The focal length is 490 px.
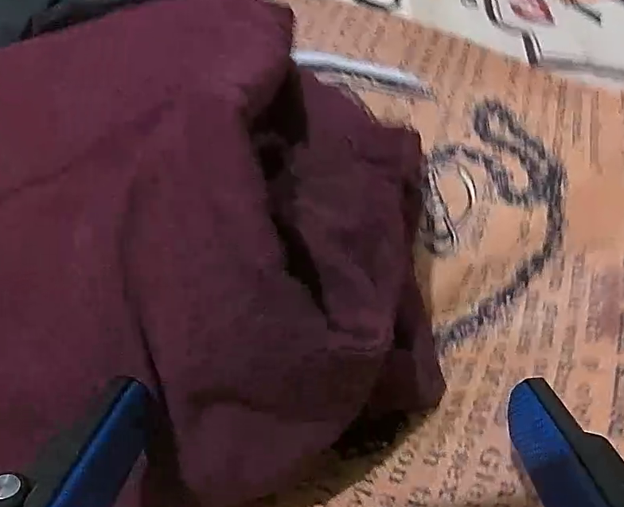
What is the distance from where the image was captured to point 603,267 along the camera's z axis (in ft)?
0.566

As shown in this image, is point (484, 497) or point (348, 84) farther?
point (348, 84)

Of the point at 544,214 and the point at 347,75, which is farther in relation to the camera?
the point at 347,75

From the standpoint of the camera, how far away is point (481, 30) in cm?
29.8

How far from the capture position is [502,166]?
0.819ft

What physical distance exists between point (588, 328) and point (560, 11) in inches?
11.46

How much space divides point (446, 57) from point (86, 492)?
300 millimetres

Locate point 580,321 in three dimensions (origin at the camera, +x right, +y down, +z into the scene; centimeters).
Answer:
(9.8, 2.5, 16.0)

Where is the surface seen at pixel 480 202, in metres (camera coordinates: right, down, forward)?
(0.085, -0.026, 0.238)

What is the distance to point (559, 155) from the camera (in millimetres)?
246

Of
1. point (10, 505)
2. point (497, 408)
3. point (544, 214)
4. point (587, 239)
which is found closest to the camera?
point (10, 505)

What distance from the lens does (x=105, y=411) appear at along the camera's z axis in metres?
0.093

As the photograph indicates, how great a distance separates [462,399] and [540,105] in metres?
0.201

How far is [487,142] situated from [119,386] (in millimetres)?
232

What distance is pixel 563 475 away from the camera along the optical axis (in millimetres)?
77

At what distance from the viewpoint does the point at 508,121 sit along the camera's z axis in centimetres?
26.6

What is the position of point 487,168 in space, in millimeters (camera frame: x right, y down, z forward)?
(94, -46, 250)

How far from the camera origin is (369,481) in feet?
0.481

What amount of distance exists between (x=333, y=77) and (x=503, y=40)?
126 mm

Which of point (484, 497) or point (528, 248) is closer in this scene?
point (484, 497)

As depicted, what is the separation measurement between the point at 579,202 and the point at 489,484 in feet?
0.489

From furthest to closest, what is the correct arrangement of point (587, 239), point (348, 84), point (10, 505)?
1. point (348, 84)
2. point (587, 239)
3. point (10, 505)

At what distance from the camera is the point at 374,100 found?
0.274 meters
